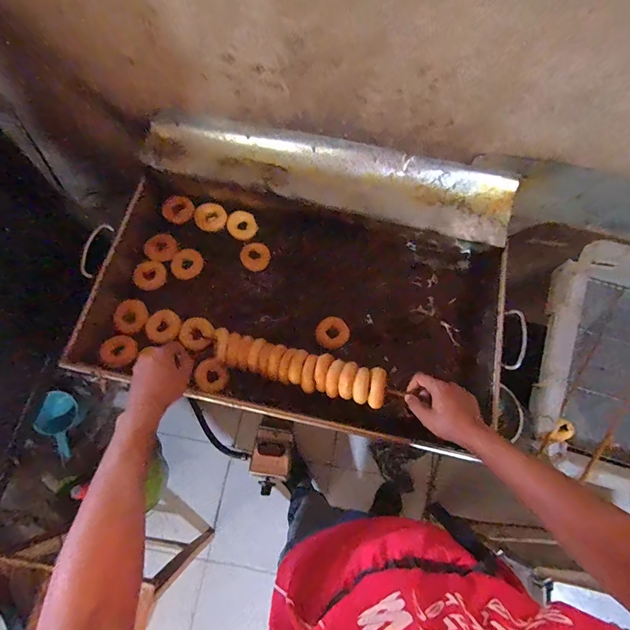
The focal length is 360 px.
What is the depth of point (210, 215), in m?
0.86
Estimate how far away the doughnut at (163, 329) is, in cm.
79.6
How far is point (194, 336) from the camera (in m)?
0.78
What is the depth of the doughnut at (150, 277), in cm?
84.3
